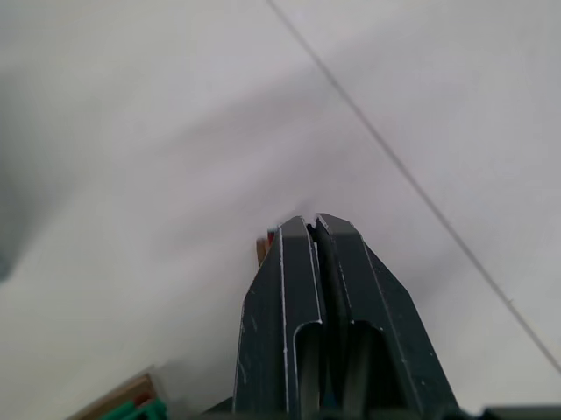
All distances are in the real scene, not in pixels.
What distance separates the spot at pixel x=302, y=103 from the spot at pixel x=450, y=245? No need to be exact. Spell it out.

eleven centimetres

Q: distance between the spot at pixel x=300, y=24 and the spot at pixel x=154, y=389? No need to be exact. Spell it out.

twenty-one centimetres

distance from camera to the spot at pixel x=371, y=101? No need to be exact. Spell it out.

nineteen centimetres

